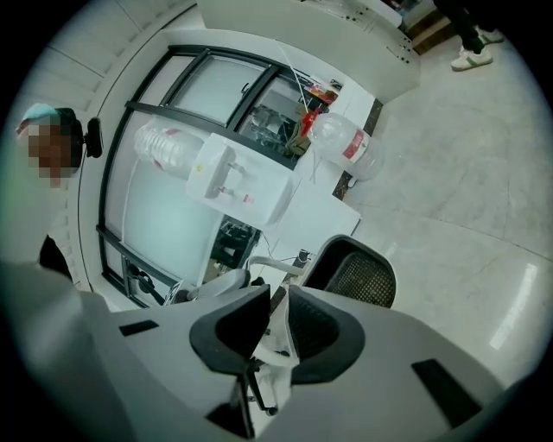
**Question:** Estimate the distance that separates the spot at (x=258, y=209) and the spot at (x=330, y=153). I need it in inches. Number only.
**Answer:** 19.6

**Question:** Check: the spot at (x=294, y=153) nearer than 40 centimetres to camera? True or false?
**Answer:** False

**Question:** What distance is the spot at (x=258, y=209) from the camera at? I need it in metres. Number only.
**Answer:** 0.566

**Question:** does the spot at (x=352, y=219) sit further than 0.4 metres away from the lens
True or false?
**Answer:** True

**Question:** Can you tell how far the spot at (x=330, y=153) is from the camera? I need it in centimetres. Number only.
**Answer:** 64.1

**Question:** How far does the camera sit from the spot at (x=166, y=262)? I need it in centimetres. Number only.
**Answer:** 121.5

